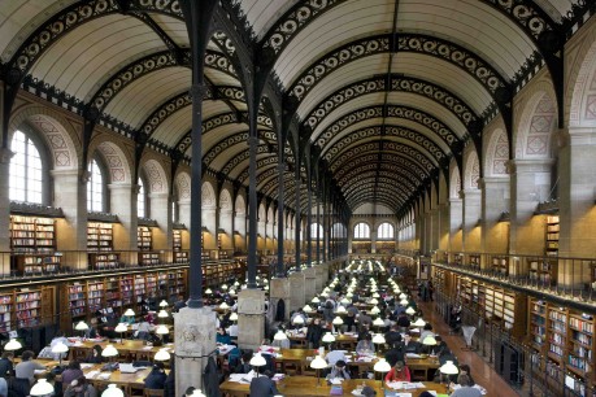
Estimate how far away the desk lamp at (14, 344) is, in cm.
1050.8
